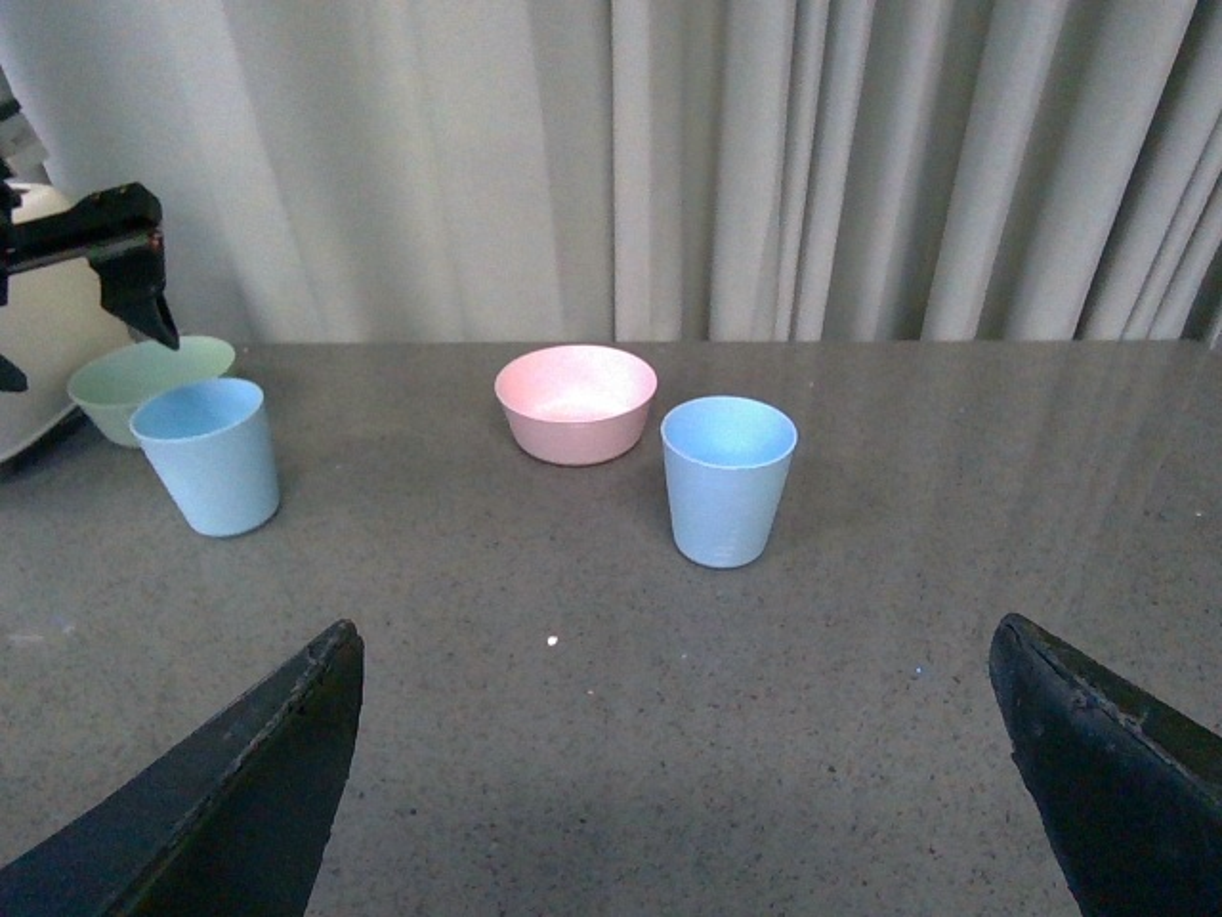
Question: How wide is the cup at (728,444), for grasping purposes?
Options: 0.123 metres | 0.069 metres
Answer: 0.069 metres

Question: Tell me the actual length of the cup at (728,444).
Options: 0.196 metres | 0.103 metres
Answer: 0.103 metres

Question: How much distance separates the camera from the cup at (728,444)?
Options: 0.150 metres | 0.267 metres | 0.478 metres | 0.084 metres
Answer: 0.478 metres

